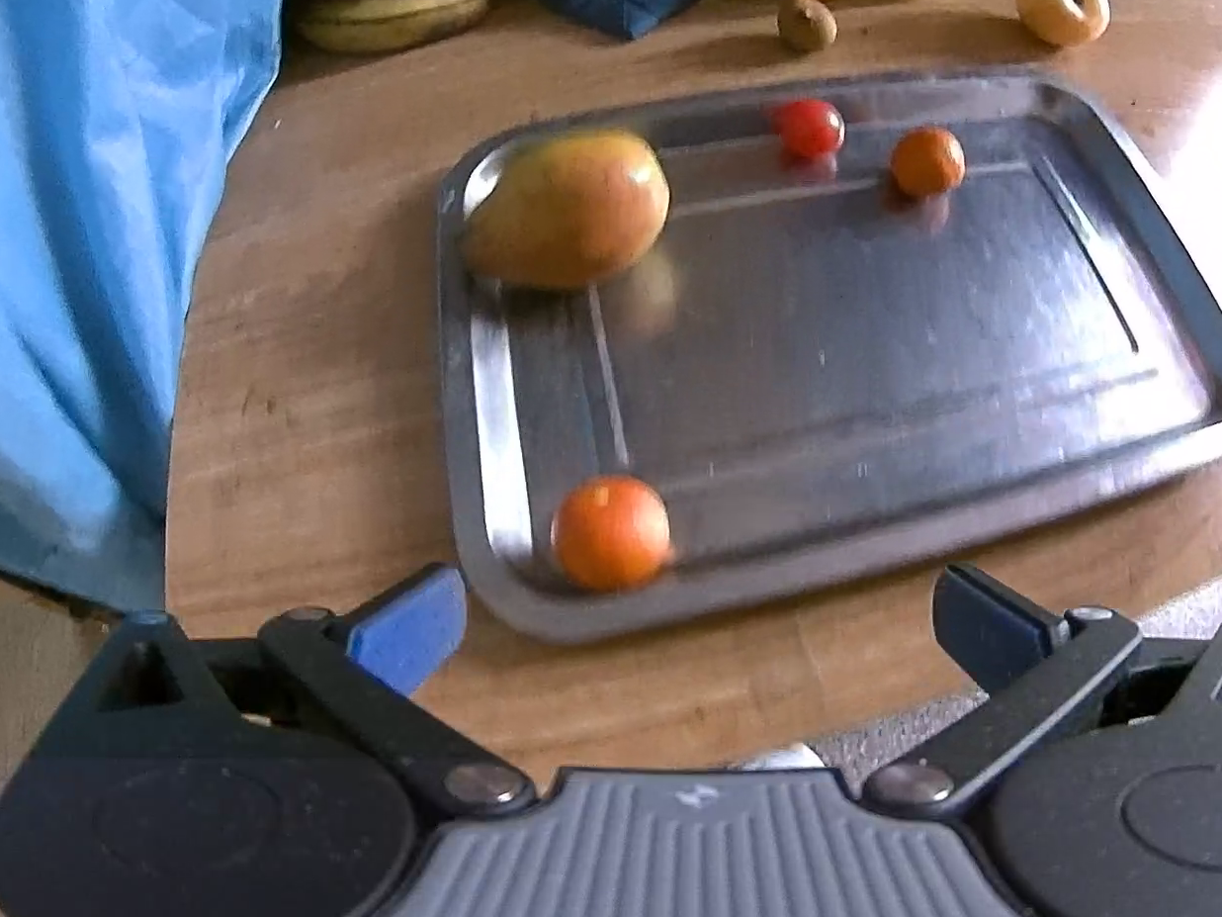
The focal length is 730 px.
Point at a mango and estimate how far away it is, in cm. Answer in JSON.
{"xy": [568, 206], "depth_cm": 22.4}
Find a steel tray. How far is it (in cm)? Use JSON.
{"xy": [1177, 291], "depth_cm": 25.9}
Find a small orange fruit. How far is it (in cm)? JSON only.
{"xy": [927, 162], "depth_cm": 26.6}
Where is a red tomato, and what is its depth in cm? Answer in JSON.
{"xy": [810, 128], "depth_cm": 27.8}
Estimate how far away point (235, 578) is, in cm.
21.0
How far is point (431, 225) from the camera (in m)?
0.28
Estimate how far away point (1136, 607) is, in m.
0.21
